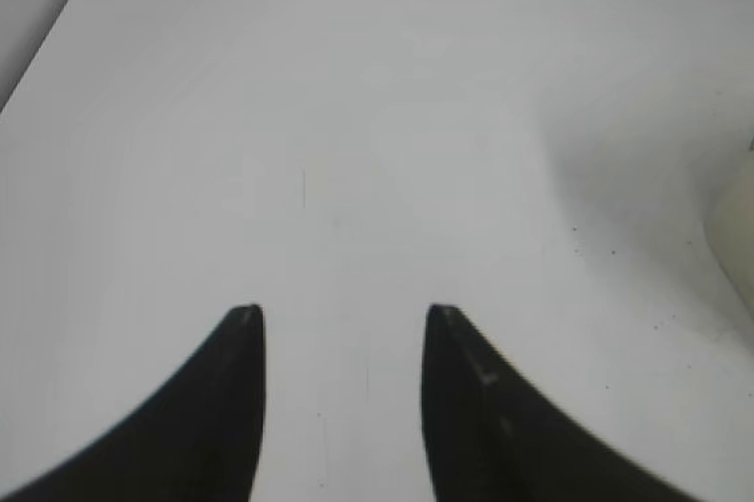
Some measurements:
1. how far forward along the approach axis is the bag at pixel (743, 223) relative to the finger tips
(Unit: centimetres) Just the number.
26.8
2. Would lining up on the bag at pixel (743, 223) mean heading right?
yes
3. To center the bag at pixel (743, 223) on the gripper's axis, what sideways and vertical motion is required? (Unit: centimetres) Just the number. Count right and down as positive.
(24.8, 9.6)
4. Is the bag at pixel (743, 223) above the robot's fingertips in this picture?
yes
